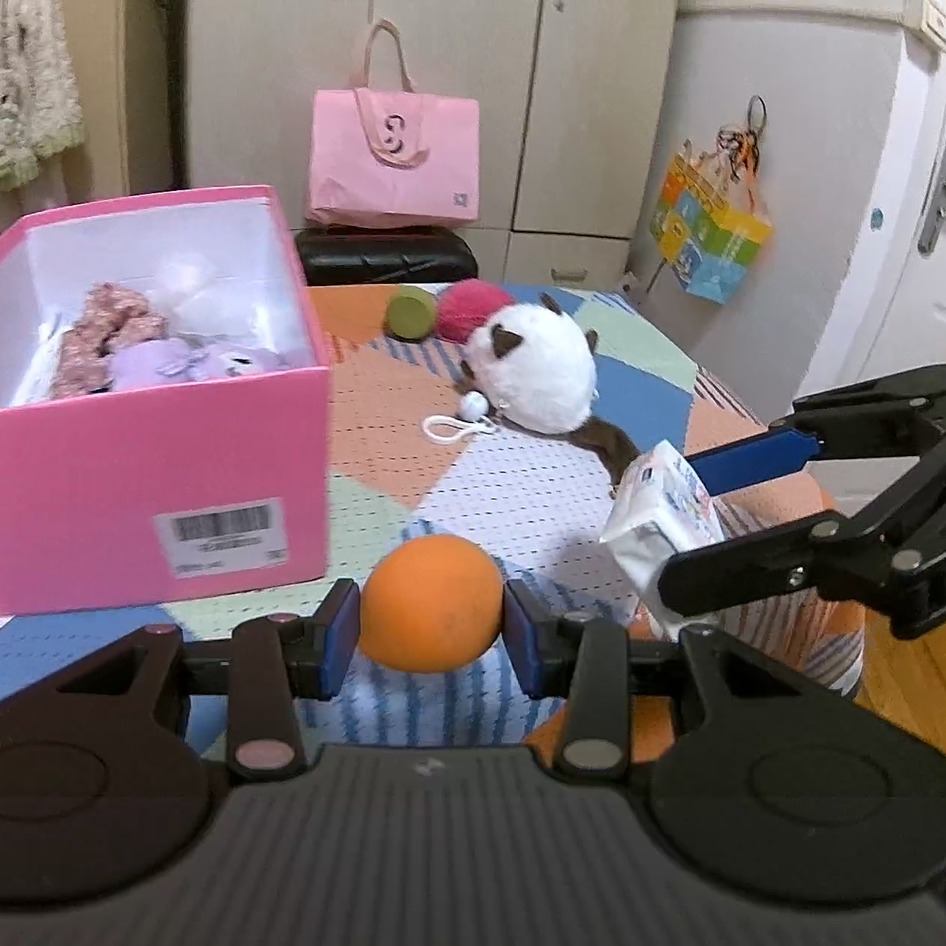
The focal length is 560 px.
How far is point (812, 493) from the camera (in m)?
0.332
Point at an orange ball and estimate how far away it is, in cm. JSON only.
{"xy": [434, 596], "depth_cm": 14.1}
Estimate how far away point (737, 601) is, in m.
0.135
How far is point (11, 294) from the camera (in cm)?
30.4
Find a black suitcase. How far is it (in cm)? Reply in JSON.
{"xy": [338, 255], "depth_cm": 94.1}
